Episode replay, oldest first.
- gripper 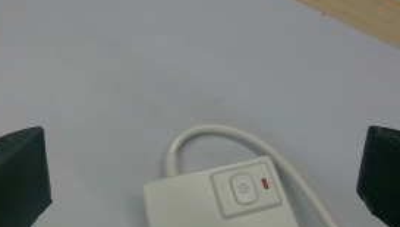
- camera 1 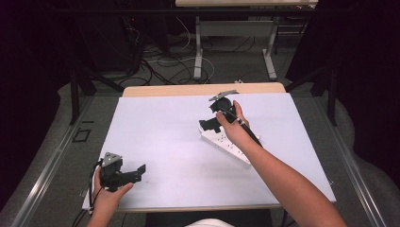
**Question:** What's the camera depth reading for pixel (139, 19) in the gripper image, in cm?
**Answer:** 29.2

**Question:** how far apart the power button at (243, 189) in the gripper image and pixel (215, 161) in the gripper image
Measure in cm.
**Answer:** 3.9

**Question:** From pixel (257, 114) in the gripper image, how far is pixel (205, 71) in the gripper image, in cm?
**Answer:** 5.6

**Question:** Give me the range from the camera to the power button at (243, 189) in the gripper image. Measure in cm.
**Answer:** 19.3

